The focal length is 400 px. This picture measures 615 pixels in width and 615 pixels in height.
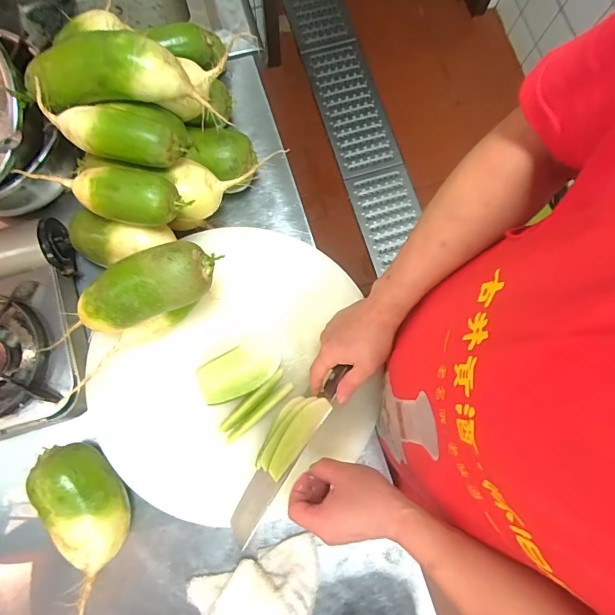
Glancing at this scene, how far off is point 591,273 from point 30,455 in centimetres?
72.6

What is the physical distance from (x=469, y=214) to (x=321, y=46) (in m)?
1.641

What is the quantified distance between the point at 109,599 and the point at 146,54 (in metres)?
0.719

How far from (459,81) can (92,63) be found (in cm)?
159.4

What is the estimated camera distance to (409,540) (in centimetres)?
38.4

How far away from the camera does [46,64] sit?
0.474 metres

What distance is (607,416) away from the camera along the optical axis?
0.191 metres

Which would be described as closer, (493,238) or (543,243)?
(543,243)

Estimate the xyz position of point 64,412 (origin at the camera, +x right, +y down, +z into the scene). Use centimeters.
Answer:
(-34.5, 14.9, 56.3)

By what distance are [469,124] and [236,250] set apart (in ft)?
4.828

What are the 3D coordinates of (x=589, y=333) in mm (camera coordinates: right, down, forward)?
(147, 14, 206)

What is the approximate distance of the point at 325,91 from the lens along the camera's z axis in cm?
162.9

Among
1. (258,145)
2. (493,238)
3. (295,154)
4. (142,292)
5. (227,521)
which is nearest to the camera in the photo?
(493,238)

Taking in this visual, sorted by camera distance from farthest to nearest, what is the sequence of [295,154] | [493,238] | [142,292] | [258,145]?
[295,154] > [258,145] > [142,292] > [493,238]

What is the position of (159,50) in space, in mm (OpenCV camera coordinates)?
(-181, -313, 482)

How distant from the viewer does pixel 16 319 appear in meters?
0.580

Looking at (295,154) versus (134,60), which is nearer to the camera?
(134,60)

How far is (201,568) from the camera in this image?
56.6cm

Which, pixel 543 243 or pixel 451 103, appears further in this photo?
pixel 451 103

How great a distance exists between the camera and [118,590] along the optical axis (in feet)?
1.810

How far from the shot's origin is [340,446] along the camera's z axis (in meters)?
0.563

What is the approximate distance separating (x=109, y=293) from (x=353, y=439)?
0.376m

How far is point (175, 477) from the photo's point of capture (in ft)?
1.831
